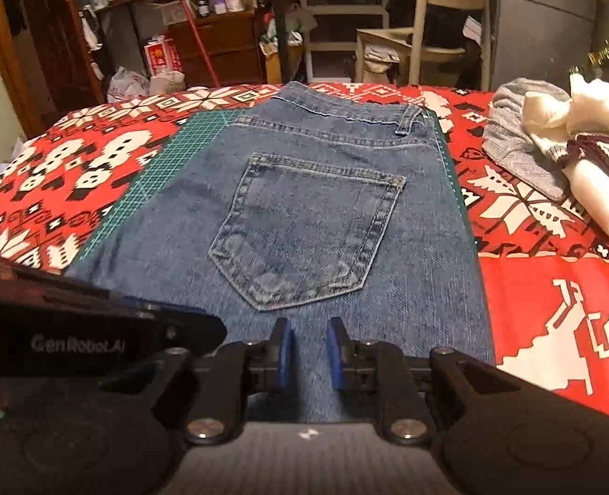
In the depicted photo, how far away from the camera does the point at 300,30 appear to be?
149.3 centimetres

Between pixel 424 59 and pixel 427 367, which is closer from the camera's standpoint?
pixel 427 367

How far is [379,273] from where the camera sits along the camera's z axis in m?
0.187

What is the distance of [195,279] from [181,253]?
0.083 ft

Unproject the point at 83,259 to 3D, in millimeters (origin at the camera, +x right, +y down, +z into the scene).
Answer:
(-160, 9, 213)

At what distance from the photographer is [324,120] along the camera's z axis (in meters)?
0.302

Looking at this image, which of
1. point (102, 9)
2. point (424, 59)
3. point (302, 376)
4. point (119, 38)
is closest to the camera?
point (302, 376)

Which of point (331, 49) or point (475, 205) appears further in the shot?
point (331, 49)

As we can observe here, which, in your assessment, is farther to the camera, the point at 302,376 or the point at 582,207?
the point at 582,207

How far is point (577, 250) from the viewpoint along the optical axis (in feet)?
0.648

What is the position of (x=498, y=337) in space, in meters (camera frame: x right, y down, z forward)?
(0.108, 0.050, 0.166)

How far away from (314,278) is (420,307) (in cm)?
6.0

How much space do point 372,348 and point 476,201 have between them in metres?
0.200

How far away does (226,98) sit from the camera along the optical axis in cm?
44.3

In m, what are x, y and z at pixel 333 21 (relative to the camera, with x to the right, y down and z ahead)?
(0.151, -1.177, 1.514)

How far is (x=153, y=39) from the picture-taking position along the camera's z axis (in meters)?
1.658

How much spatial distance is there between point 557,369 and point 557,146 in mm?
202

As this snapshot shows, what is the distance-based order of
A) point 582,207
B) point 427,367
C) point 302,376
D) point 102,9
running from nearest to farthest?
1. point 427,367
2. point 302,376
3. point 582,207
4. point 102,9

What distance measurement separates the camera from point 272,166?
256mm

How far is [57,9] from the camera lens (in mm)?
1369

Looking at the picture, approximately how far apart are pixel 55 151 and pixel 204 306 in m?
0.429

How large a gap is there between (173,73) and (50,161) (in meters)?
1.542

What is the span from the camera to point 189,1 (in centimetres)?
135.8
